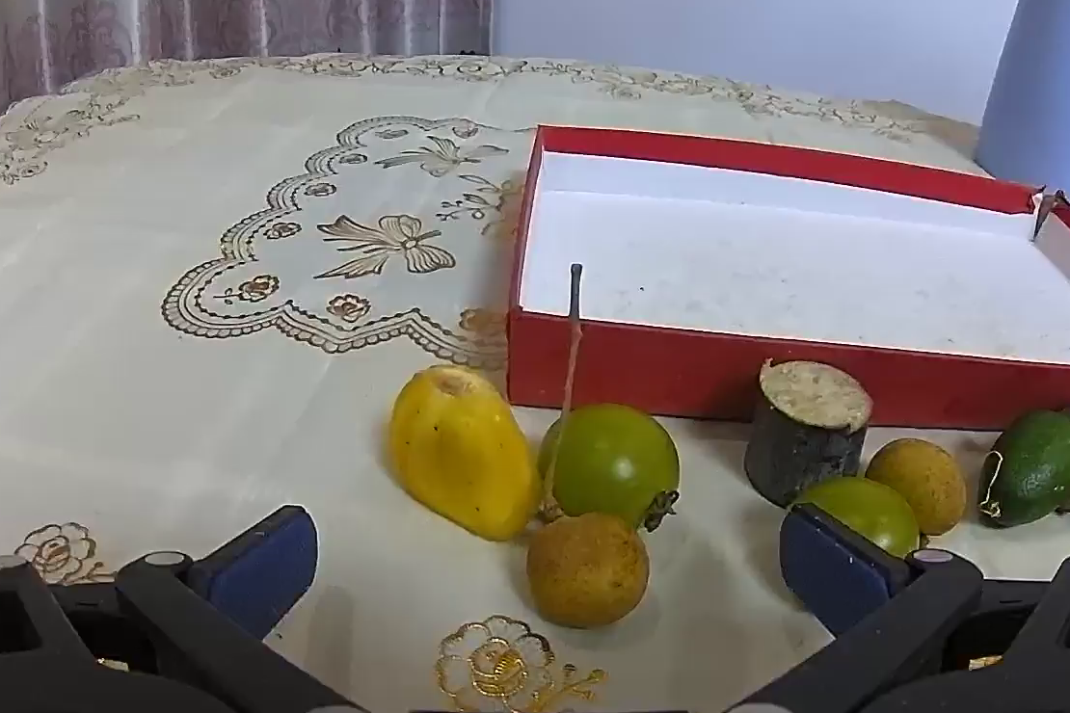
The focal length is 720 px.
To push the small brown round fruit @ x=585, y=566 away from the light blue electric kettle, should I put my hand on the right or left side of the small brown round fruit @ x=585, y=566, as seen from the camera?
right

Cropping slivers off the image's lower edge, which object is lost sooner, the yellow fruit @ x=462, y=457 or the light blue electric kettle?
the yellow fruit

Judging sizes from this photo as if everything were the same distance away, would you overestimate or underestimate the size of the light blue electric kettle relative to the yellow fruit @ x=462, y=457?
underestimate

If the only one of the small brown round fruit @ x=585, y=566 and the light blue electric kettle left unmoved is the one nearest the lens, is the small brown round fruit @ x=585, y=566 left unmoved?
yes

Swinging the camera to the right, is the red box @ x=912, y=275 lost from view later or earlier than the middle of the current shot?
later

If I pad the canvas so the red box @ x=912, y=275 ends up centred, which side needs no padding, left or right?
left

